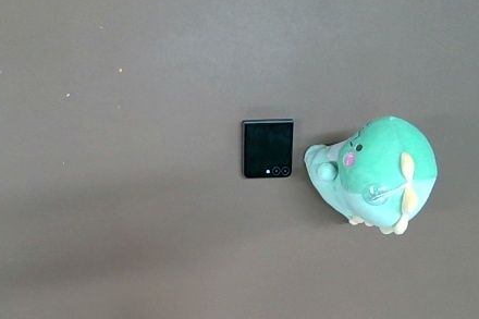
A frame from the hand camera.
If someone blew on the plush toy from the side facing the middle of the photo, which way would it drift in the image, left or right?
right
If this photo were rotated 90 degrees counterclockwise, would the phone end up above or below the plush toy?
below
